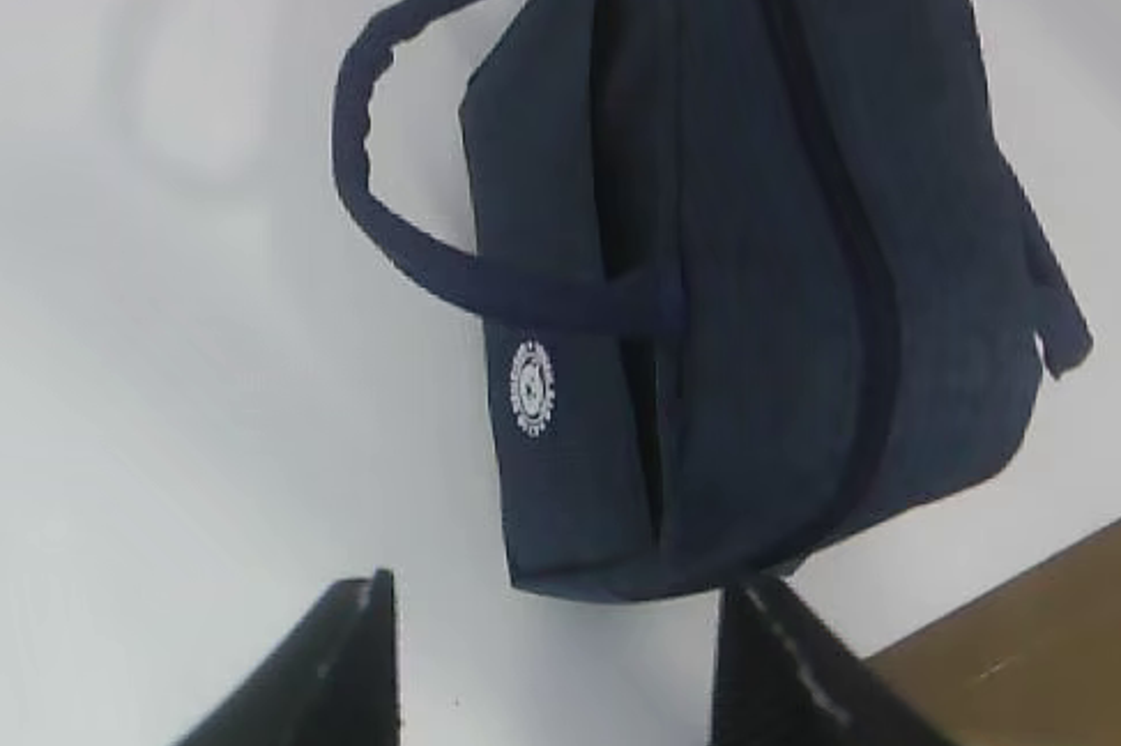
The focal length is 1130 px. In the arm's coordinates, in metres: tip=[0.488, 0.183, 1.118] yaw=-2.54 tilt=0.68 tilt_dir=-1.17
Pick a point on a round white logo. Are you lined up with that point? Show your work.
Round white logo: pixel (530, 376)
Going straight down, the gripper lands at: (405, 692)
Error right in the picture ~ 0.034 m
Error up in the picture ~ 0.105 m
Picture right, in the arm's axes = (cos(yaw), sin(yaw)) = (cos(-2.54), sin(-2.54)) = (-0.824, -0.566)
Picture up, in the arm's axes = (-sin(yaw), cos(yaw)) = (0.566, -0.824)
Move = error right * picture right + error up * picture up = 0.034 * (-0.824, -0.566) + 0.105 * (0.566, -0.824) = (0.031, -0.106) m
New position = tip + move = (0.488, 0.183) + (0.031, -0.106) = (0.519, 0.077) m
Length of the move = sqrt(0.031**2 + (-0.106)**2) = 0.110 m
Lined up (within 0.02 m)? 0.110 >= 0.02, so no
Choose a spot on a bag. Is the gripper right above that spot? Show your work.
Bag: pixel (765, 284)
Going straight down, the gripper lands at: (405, 692)
Error right in the picture ~ 0.078 m
Error up in the picture ~ 0.100 m
Picture right, in the arm's axes = (cos(yaw), sin(yaw)) = (cos(-2.54), sin(-2.54)) = (-0.824, -0.566)
Picture up, in the arm's axes = (-sin(yaw), cos(yaw)) = (0.566, -0.824)
Move = error right * picture right + error up * picture up = 0.078 * (-0.824, -0.566) + 0.100 * (0.566, -0.824) = (-0.008, -0.127) m
New position = tip + move = (0.488, 0.183) + (-0.008, -0.127) = (0.480, 0.056) m
Length of the move = sqrt((-0.008)**2 + (-0.127)**2) = 0.127 m
Lined up (within 0.02 m)? 0.127 >= 0.02, so no
